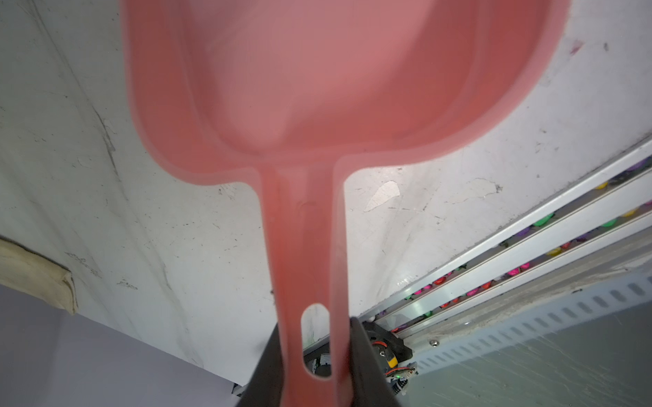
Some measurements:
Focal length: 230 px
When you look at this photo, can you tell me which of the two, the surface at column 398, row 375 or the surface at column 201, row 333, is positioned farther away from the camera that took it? The surface at column 201, row 333.
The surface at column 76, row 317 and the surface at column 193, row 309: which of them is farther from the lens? The surface at column 76, row 317.
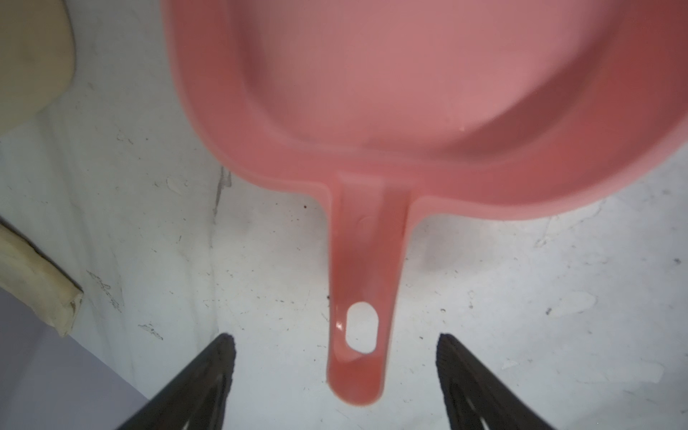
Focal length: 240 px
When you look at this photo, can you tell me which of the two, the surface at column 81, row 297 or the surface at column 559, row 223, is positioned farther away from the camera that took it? The surface at column 81, row 297.
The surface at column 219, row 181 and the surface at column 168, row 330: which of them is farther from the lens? The surface at column 168, row 330.
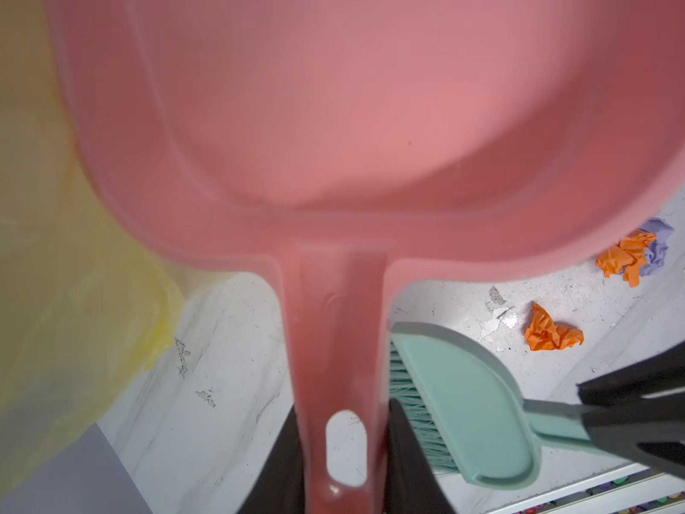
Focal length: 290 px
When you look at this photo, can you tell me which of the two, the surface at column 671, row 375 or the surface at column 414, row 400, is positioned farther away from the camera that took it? The surface at column 414, row 400.
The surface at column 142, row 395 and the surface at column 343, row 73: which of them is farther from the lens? The surface at column 142, row 395.
